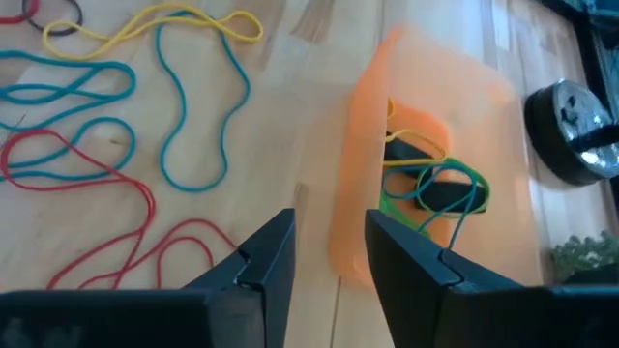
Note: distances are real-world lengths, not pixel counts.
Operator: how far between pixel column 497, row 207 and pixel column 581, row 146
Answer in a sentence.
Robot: Pixel column 581, row 146 lies at a distance from pixel column 497, row 207 of about 0.190 m.
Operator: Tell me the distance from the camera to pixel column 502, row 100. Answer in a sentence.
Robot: Looking through the camera, pixel column 502, row 100 is about 0.266 m away.
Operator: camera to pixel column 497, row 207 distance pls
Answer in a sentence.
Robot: The camera is separated from pixel column 497, row 207 by 0.240 m.
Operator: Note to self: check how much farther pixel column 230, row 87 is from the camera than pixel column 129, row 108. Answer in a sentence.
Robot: The depth offset of pixel column 230, row 87 relative to pixel column 129, row 108 is 0.033 m.
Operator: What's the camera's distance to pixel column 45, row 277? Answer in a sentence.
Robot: The camera depth at pixel column 45, row 277 is 0.158 m.
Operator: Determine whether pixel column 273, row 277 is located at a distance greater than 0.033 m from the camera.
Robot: yes
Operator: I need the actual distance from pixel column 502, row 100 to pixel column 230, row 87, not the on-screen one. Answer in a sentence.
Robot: A string stretched from pixel column 502, row 100 to pixel column 230, row 87 would measure 0.225 m.
